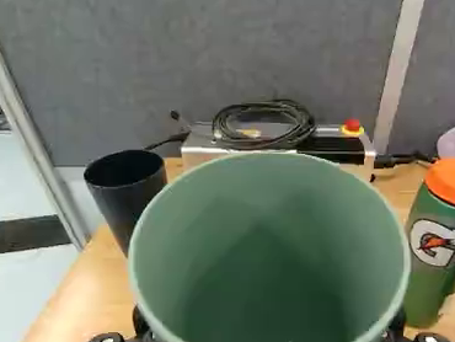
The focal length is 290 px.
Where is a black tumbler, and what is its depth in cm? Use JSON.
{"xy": [114, 171], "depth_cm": 37.7}
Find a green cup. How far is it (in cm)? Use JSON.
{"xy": [269, 263], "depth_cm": 14.9}
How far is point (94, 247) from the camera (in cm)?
47.3
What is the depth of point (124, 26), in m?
0.581
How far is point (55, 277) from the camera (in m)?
1.268
